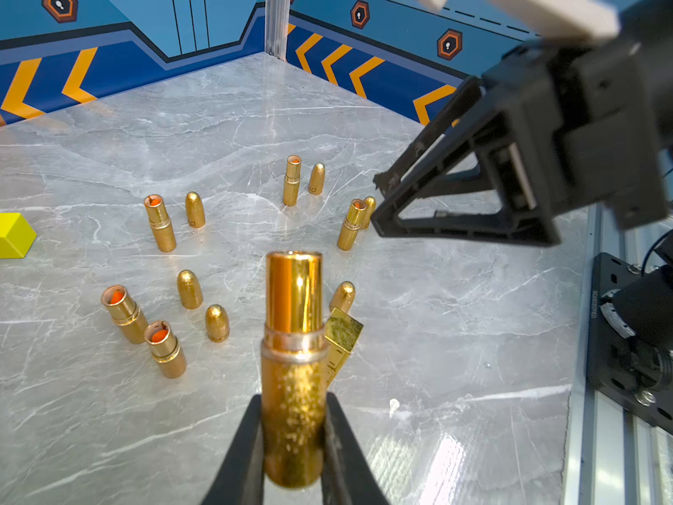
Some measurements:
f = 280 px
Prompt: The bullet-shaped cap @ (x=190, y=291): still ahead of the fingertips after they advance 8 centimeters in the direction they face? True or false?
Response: True.

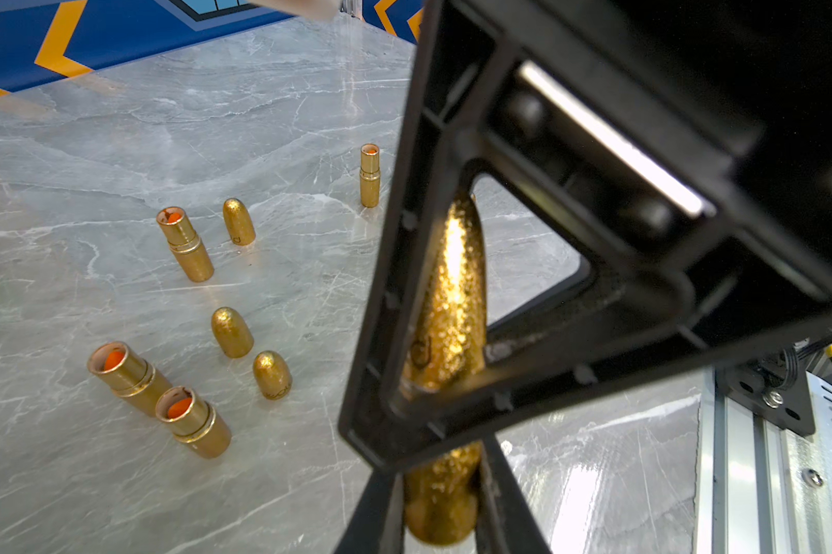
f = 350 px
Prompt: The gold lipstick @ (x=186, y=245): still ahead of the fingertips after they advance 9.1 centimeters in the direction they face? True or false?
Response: True.

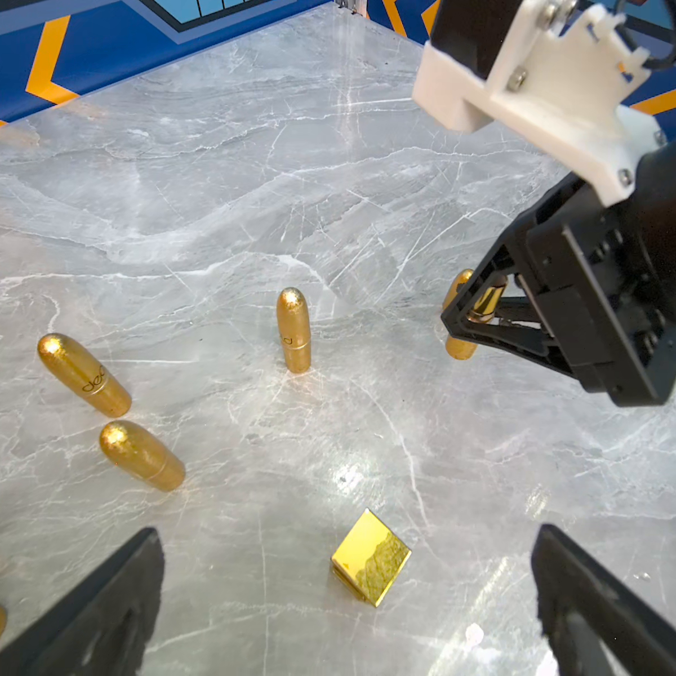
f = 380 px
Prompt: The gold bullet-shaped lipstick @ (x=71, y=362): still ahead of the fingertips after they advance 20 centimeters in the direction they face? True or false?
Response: False.

